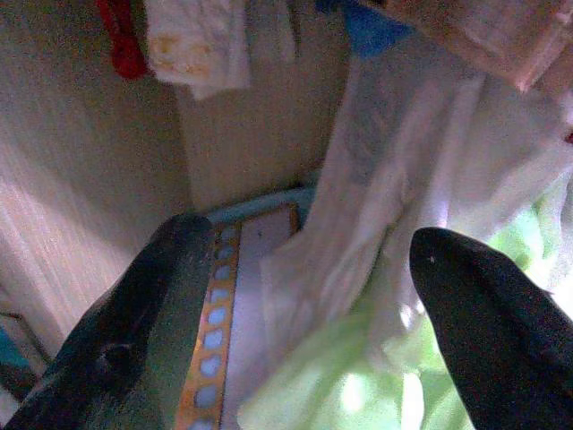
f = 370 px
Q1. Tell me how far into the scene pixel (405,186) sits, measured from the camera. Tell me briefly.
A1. 23.1 cm, roughly.

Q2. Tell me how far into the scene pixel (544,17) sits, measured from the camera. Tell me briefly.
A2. 10.0 cm, roughly.

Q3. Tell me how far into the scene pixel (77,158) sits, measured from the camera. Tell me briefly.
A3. 31.3 cm, roughly.

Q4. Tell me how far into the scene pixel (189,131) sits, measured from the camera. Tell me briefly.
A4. 55.2 cm, roughly.

